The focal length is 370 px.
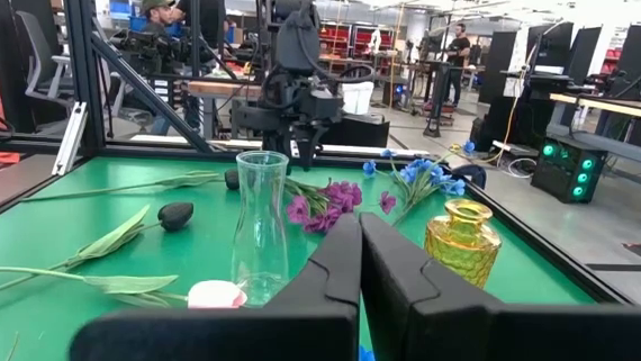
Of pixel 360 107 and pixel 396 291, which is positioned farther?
pixel 360 107

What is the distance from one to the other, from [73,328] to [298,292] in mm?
335

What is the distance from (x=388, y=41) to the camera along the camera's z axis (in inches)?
188.29

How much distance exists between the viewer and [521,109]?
375.9 cm

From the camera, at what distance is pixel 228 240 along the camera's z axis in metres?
0.457

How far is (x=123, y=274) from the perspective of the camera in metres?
0.376

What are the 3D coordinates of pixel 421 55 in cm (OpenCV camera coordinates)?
(135.7, -168.5, 485.6)

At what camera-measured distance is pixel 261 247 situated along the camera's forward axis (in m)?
0.333

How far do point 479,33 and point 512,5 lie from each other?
0.478m

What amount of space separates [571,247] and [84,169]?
2577 mm

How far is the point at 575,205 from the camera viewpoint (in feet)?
9.540

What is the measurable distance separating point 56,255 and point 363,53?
186.95 inches

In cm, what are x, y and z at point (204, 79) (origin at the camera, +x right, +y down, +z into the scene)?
(-66.1, -57.6, 203.6)

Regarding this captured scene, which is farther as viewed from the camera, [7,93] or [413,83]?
[413,83]

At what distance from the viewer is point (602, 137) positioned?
9.736 feet

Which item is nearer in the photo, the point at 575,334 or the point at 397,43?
the point at 575,334

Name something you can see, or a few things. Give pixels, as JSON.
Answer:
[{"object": "clear vase", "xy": [261, 228]}]

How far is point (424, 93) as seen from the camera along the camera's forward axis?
200.09 inches
